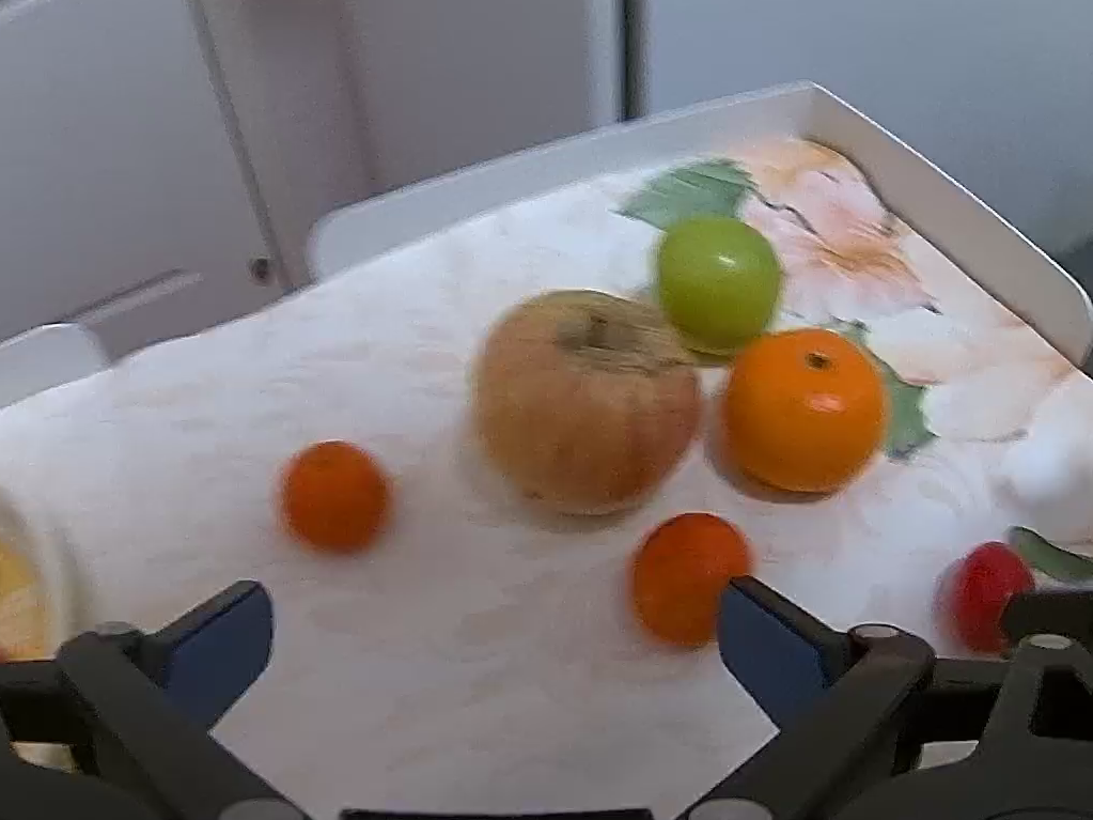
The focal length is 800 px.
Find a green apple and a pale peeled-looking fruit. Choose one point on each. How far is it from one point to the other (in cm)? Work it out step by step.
Green apple: pixel (721, 276), depth ~ 27.5 cm
Pale peeled-looking fruit: pixel (586, 382), depth ~ 22.1 cm
Difference across the image ~ 6.9 cm
Depth difference = 27.5 - 22.1 = 5.4 cm
Straight-line distance = sqrt(difference across the image**2 + depth difference**2) = sqrt(6.9**2 + 5.4**2) = 8.8 cm
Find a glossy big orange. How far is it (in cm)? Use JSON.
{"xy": [805, 397], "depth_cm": 23.7}
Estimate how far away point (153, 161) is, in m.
1.102
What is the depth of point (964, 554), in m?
0.233
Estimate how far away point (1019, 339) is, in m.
0.286
